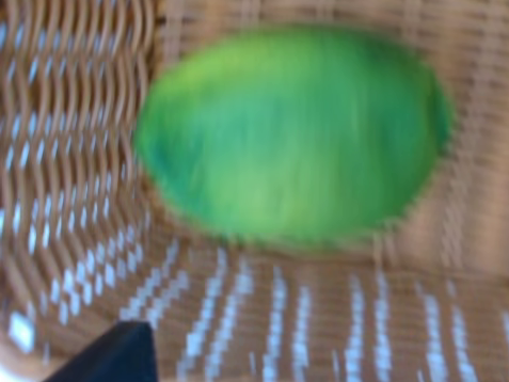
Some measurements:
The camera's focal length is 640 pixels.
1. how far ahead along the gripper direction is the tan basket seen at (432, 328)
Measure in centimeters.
The approach-axis offset between the TCP and the tan basket seen at (432, 328) is 7.2 cm.
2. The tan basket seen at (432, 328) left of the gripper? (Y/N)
N.
